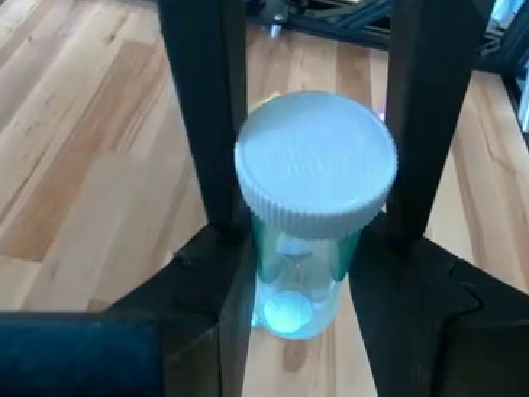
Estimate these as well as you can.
Depth to the white cap at [315, 157], please. 7.6 centimetres or so.
Do you know how wide the white cap at [315, 157] is? It measures about 2.6 centimetres.
